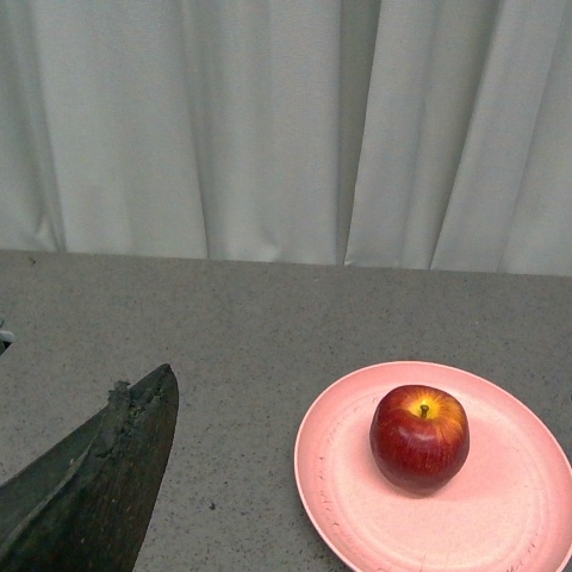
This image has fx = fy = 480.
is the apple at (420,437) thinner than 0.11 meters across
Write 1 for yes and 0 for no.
1
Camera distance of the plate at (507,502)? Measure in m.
0.384
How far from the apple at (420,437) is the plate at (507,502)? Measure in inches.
4.2
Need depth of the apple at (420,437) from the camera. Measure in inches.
13.7
